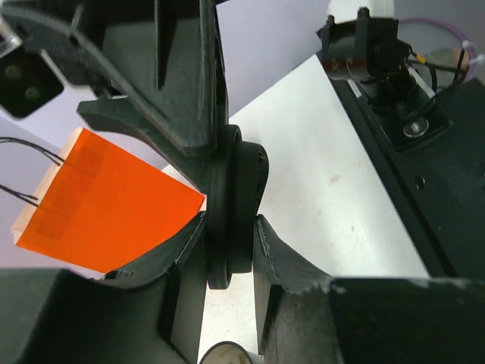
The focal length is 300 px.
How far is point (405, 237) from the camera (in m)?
0.342
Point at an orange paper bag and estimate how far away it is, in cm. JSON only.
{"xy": [108, 208], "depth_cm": 51.5}
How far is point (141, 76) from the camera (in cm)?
14.0
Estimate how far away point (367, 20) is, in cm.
32.0
